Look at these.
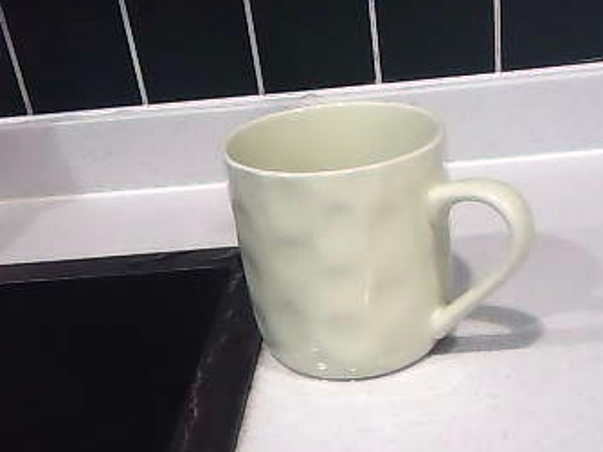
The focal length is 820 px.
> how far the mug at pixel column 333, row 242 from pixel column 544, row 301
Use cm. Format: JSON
{"answer_cm": 12.3}
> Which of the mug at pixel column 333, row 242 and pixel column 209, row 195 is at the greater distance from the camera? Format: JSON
{"answer": "pixel column 209, row 195"}
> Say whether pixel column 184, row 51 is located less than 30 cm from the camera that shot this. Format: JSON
{"answer": false}
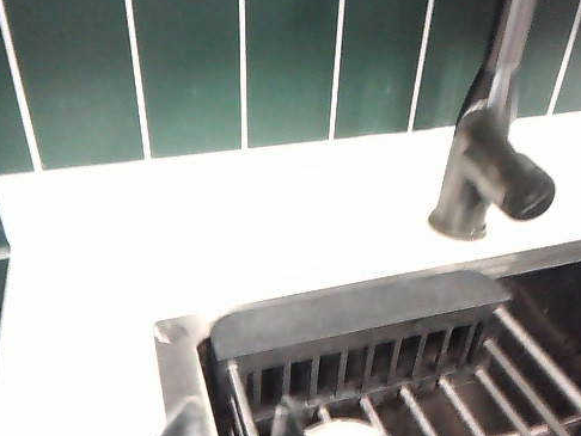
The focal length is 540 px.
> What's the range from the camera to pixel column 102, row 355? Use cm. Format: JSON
{"answer_cm": 32.6}
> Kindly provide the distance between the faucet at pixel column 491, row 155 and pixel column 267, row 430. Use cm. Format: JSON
{"answer_cm": 24.4}
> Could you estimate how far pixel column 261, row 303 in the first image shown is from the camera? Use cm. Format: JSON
{"answer_cm": 33.5}
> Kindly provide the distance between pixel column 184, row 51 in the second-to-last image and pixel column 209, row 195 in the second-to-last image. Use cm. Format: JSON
{"answer_cm": 9.2}
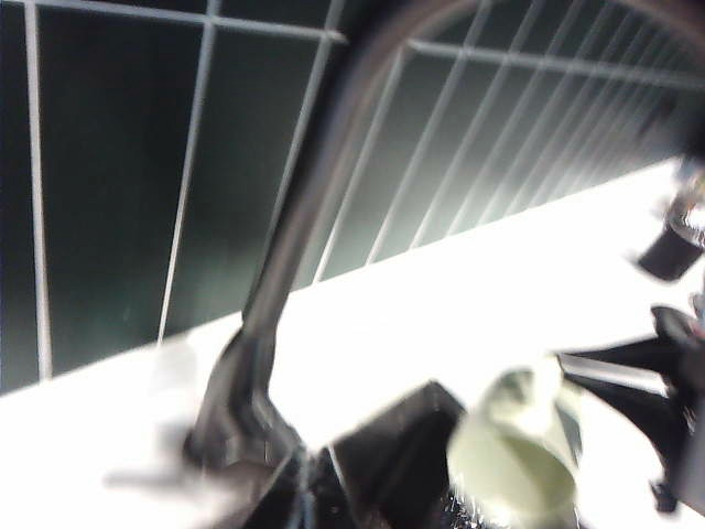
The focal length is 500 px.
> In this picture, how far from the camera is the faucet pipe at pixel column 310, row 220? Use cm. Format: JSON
{"answer_cm": 25.3}
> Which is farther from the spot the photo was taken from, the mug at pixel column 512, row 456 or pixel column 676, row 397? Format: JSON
{"answer": "mug at pixel column 512, row 456"}
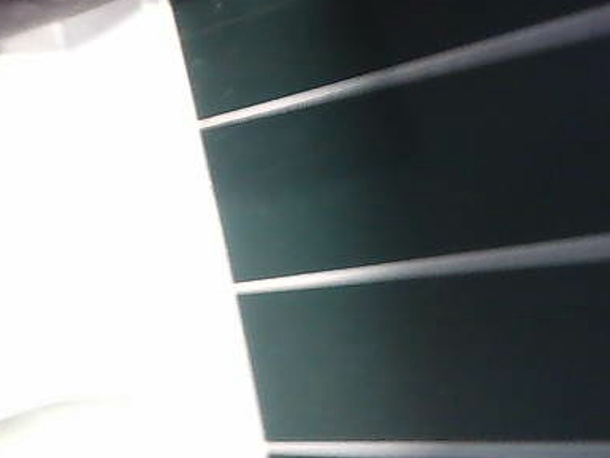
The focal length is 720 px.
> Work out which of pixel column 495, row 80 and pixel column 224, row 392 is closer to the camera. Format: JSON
{"answer": "pixel column 495, row 80"}
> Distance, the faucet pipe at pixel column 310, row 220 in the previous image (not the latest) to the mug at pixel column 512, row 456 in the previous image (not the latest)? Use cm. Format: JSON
{"answer_cm": 22.7}
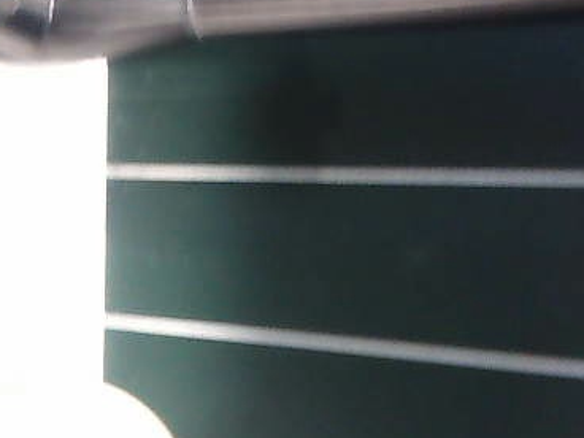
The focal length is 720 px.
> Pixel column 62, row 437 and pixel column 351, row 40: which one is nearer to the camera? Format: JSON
{"answer": "pixel column 62, row 437"}
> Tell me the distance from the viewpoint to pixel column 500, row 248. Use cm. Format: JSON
{"answer_cm": 30.9}
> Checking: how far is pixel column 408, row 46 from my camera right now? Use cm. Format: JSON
{"answer_cm": 31.3}
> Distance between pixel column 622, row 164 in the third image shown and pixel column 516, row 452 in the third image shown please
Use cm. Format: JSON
{"answer_cm": 93.4}
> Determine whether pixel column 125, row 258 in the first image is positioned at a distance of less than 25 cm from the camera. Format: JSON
{"answer": false}
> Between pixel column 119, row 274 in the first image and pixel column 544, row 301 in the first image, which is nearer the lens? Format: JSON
{"answer": "pixel column 544, row 301 in the first image"}
